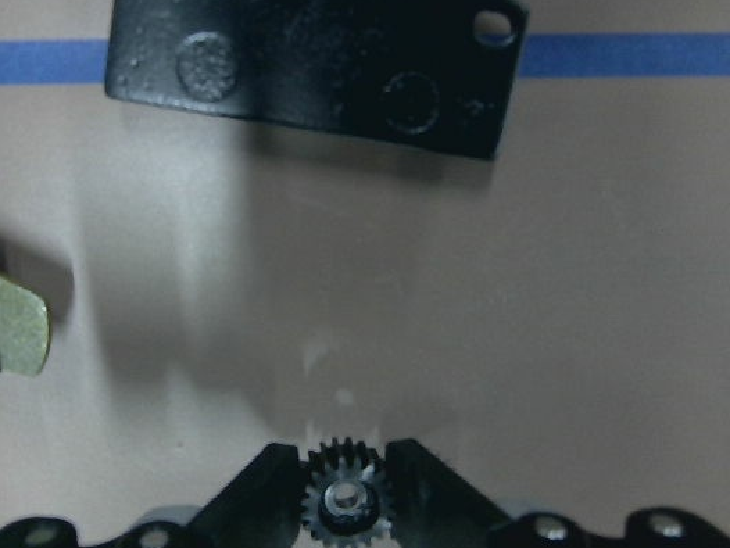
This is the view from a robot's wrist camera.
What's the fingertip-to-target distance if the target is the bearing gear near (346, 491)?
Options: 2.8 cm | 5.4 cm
2.8 cm

